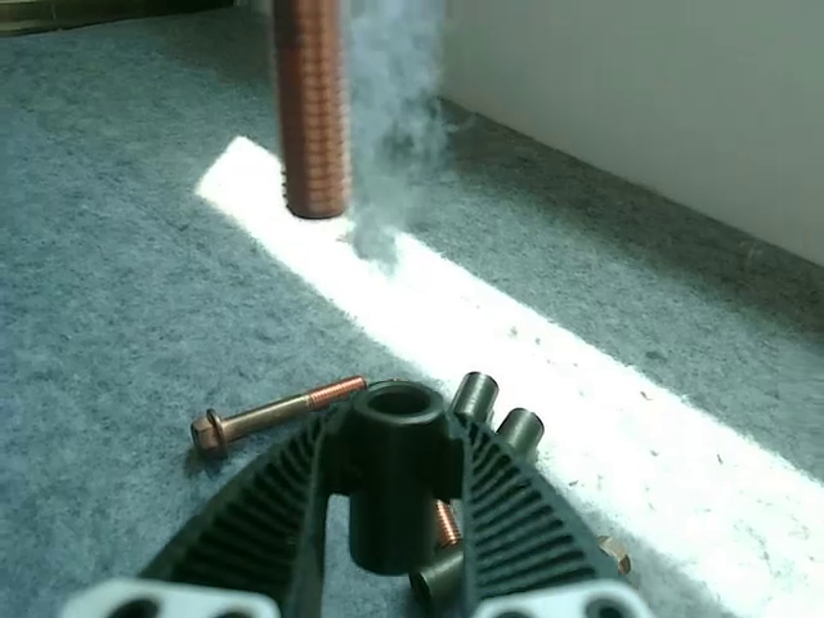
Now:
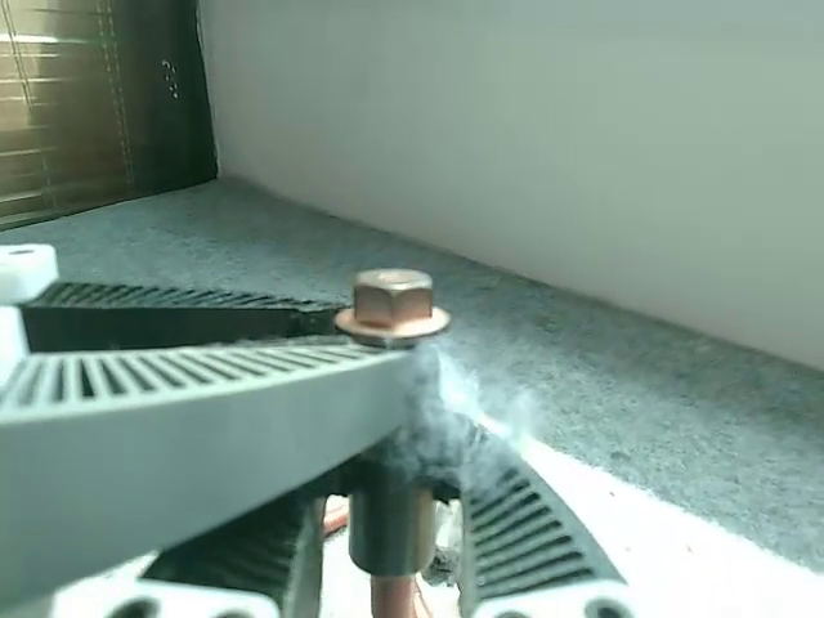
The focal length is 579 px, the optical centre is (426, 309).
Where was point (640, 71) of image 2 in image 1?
out of view
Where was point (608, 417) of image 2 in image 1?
[646, 314]
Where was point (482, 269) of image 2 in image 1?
[521, 140]
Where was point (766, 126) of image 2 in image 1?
out of view
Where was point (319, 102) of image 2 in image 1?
out of view
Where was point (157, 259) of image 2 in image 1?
[164, 87]
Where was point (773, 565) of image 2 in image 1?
[805, 485]
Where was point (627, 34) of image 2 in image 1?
out of view
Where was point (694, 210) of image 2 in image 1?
[780, 94]
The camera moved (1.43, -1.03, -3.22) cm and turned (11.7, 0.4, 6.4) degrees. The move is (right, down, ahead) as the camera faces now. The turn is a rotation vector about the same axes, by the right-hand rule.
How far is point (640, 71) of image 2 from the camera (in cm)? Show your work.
In image 1: out of view, so can't triangulate
Depth ≈ 41.4 cm
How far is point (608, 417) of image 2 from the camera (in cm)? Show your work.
In image 1: (646, 314)
Lens distortion: small
Without the rotation = (646, 314) rotated by (-11.7, -0.4, -6.4) degrees = (651, 409)
Parallax in x = 651 - 608 = 43 px
Pixels from centre = 651 - 426 = 225 px
Depth = (focal length * move right - pixels from centre * move ahead) / parallax = (579 * 1.43 - 225 * (-3.22)) / 43 = (827.97 - (-724.5)) / 43 = 1552.47 / 43 = 36.1 cm
